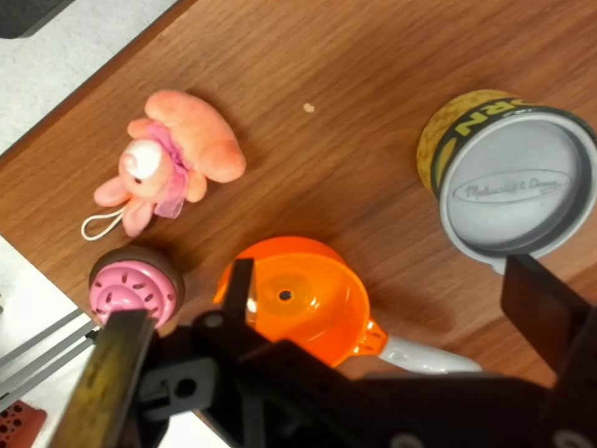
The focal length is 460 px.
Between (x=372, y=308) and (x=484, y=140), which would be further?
(x=372, y=308)

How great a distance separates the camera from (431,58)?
0.222 meters

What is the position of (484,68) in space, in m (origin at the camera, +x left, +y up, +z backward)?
(-0.091, 0.076, -0.223)

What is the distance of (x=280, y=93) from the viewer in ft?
0.755

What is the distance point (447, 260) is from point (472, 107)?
0.097 metres

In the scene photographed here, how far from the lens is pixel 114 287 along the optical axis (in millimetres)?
230

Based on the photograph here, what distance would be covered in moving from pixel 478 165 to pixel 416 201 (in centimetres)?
6.8

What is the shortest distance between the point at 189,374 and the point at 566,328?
10.2cm

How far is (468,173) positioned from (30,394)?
4.884 feet

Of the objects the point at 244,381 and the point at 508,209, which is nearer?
the point at 244,381

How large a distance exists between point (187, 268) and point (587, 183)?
207 mm

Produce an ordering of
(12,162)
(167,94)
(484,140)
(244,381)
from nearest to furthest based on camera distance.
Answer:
(244,381)
(484,140)
(167,94)
(12,162)

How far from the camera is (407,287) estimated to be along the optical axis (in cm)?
27.5

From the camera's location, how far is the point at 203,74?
227 millimetres

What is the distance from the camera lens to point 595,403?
7.8 cm

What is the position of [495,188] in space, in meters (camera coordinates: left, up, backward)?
(-0.083, 0.015, -0.192)

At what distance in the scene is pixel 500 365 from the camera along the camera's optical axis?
0.984ft

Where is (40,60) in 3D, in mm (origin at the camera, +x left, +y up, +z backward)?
(513, 325, -908)

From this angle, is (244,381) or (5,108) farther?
(5,108)

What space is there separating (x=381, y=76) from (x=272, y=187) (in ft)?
0.265

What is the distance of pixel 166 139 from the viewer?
21.2cm

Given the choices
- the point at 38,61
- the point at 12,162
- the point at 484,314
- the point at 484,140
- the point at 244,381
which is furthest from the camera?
the point at 38,61

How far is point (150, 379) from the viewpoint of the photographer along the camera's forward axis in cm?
10.2
